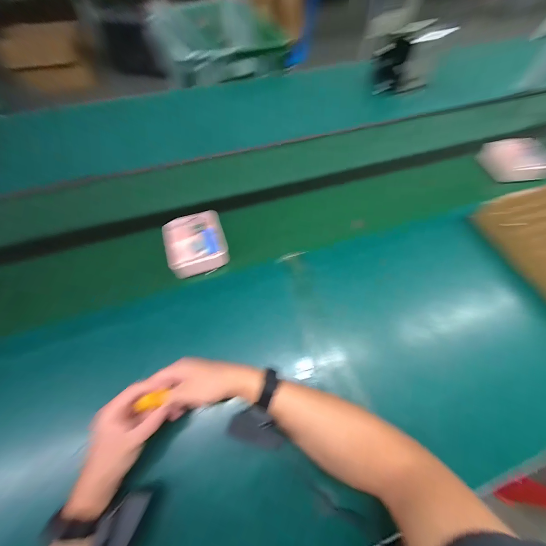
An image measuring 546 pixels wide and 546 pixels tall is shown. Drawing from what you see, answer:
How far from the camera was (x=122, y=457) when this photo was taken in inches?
11.20

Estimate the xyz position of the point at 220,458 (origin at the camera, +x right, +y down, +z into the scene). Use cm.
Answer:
(-8.7, 30.3, 38.5)

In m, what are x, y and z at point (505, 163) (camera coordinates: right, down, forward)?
(0.625, -0.295, 0.633)

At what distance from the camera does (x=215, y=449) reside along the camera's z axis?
38.6 cm

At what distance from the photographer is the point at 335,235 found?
630mm

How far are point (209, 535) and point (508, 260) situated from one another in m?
0.727

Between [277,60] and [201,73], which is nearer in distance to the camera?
[201,73]

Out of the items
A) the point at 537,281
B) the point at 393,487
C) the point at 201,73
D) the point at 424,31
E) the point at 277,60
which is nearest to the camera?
the point at 393,487

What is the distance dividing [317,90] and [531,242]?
0.703 meters

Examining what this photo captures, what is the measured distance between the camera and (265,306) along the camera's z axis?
0.602 metres

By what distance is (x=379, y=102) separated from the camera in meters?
0.820

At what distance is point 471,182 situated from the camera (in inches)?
29.27

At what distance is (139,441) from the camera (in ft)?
0.940

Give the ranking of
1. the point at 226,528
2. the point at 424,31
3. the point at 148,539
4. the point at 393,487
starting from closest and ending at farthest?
the point at 393,487 → the point at 148,539 → the point at 226,528 → the point at 424,31

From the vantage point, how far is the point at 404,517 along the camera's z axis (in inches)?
9.51

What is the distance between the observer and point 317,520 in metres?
0.371

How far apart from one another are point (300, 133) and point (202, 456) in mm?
894

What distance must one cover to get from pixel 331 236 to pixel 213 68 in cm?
86.7

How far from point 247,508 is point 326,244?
54.9 cm

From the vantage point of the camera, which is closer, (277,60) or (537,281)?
(537,281)

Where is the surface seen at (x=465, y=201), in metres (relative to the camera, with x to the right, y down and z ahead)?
(0.628, -0.231, 0.767)

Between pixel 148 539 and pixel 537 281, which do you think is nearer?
pixel 148 539

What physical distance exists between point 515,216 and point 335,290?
0.403 metres
